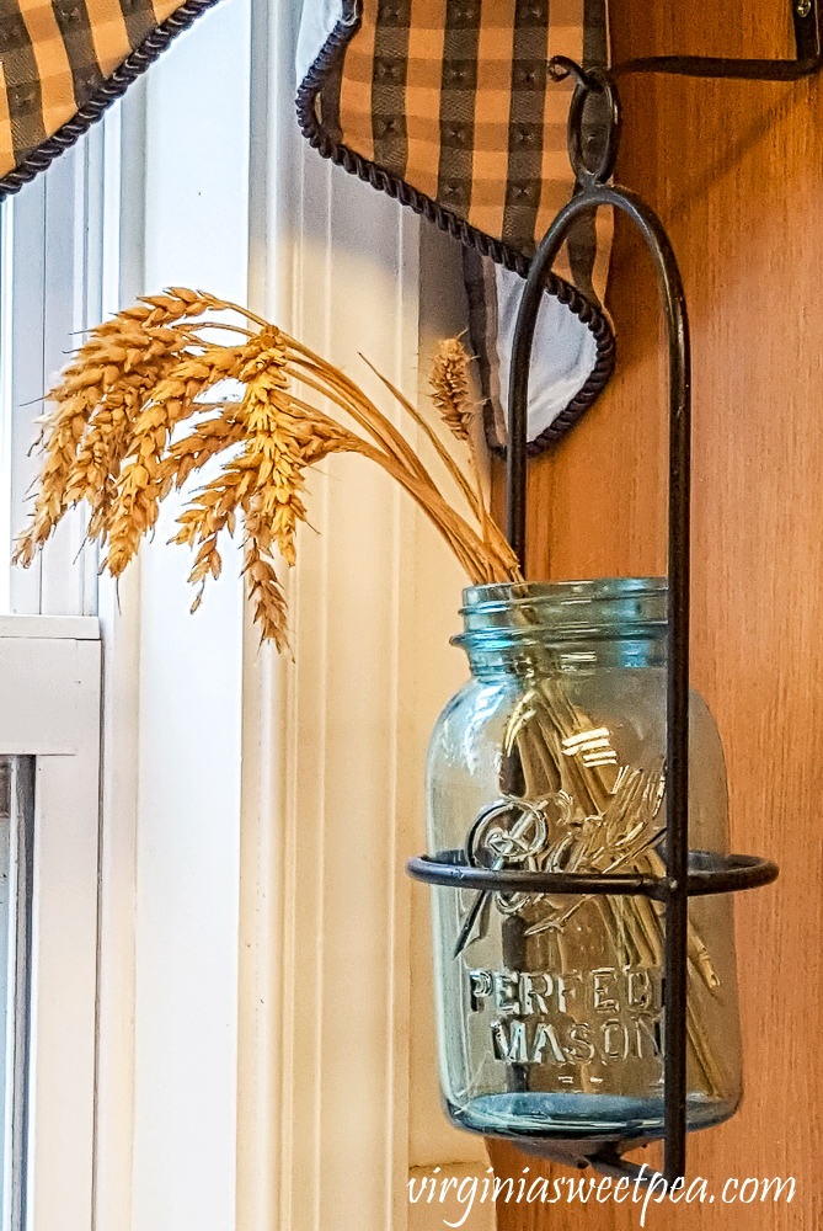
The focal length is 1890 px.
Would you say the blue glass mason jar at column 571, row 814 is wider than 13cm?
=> no
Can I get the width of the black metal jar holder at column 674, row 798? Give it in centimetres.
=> about 10.7cm
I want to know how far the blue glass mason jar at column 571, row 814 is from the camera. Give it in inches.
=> about 23.6in
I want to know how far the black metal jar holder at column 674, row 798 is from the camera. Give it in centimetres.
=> about 56.6cm
